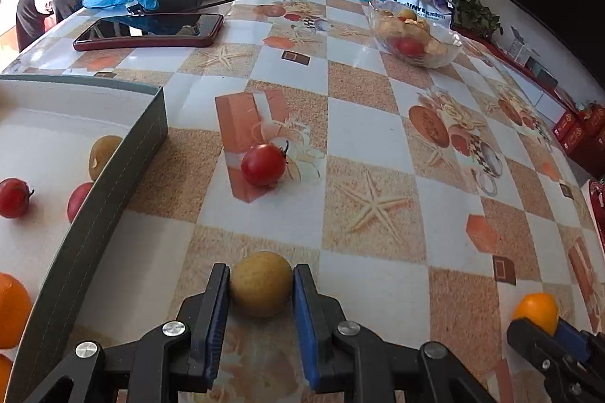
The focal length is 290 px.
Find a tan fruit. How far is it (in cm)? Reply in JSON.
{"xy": [261, 288], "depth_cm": 10.7}
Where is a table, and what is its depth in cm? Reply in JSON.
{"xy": [367, 142], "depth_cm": 19.0}
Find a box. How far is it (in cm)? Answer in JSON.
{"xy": [115, 180], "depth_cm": 12.6}
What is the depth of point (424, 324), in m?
0.122
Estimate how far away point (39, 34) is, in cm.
96.4
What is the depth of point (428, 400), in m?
0.048
